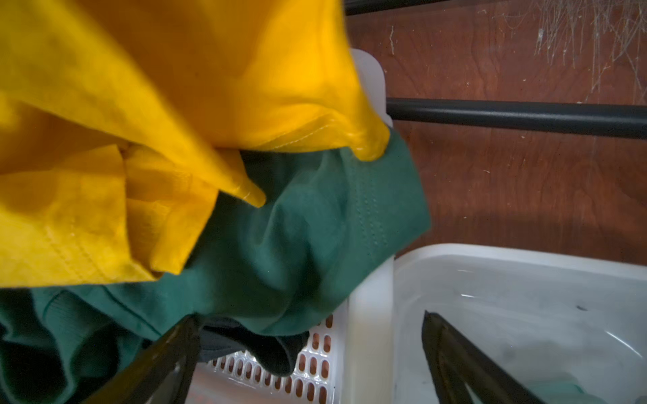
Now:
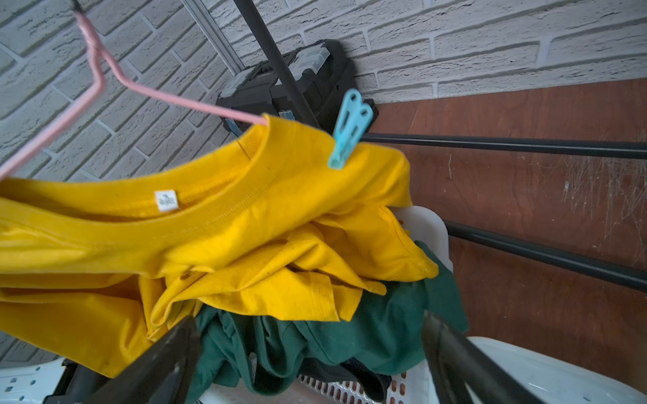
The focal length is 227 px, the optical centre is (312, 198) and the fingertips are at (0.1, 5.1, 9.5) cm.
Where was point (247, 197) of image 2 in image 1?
out of view
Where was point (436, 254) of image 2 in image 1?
[372, 107]
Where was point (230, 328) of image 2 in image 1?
out of view
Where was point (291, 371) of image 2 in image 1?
[71, 380]
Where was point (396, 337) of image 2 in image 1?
[291, 271]
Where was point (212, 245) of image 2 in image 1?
out of view
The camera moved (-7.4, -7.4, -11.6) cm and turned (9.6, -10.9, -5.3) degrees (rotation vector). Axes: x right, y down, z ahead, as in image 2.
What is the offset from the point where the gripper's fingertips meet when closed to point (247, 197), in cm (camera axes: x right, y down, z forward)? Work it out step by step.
In image 1: out of view, so can't triangulate
Estimated depth ~ 17.9 cm
Right of the camera = (x - centre x) * depth / focal length = (247 - 312) * 17.9 / 227 = -5.1 cm
Down from the camera = (y - centre y) * depth / focal length = (197 - 198) * 17.9 / 227 = -0.1 cm
Offset = (right, down, depth) - fingertips = (-5.1, -0.1, 17.9) - (0.1, 5.1, 9.5) = (-5.2, -5.2, 8.4) cm
Between the fingers? no
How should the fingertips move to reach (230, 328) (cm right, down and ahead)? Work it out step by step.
In image 1: out of view, so can't triangulate
Estimated depth ~ 25.4 cm
Right of the camera ~ -9.2 cm
Down from the camera ~ 13.6 cm
Offset = (right, down, depth) - fingertips = (-9.2, 13.6, 25.4) - (0.1, 5.1, 9.5) = (-9.3, 8.5, 15.9) cm
Between the fingers? no
